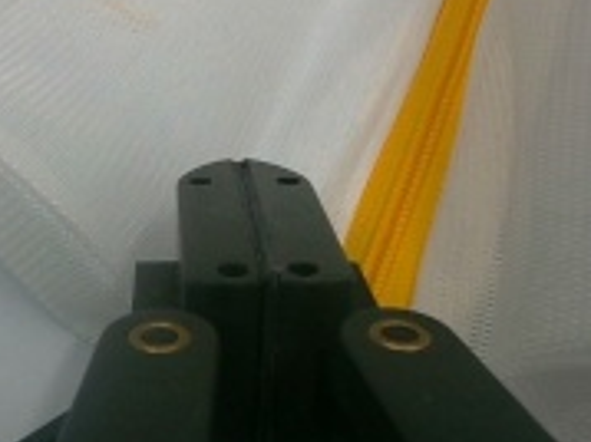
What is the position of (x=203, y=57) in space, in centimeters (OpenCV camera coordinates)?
(-1.6, -2.8, 12.5)

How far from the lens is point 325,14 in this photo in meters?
0.137

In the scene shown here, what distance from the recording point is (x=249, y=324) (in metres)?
0.077

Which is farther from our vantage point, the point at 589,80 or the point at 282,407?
the point at 589,80

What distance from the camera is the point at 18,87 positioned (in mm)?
110

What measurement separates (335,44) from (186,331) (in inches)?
3.08

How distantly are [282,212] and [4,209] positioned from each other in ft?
0.135

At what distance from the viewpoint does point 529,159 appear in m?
0.122

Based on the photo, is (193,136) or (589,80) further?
(589,80)

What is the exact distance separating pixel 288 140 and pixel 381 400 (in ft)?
0.207

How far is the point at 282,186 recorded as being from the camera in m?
0.094

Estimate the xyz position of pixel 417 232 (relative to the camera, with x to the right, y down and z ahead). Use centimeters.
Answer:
(1.8, 0.2, 11.1)

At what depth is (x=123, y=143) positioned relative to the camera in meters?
0.111

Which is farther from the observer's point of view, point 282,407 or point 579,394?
point 579,394

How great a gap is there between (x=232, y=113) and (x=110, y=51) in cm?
2.4

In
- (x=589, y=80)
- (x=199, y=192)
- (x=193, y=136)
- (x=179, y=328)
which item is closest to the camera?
(x=179, y=328)

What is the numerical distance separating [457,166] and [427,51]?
2.6cm

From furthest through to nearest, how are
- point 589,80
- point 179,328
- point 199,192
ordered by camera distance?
point 589,80 > point 199,192 > point 179,328

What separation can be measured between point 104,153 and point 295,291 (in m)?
0.047

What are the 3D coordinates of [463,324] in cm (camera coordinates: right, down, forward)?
(2.3, 1.5, 10.5)

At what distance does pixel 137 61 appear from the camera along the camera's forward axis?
0.121 meters

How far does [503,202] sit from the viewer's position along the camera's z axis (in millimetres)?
116

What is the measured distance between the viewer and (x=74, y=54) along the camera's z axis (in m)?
0.118
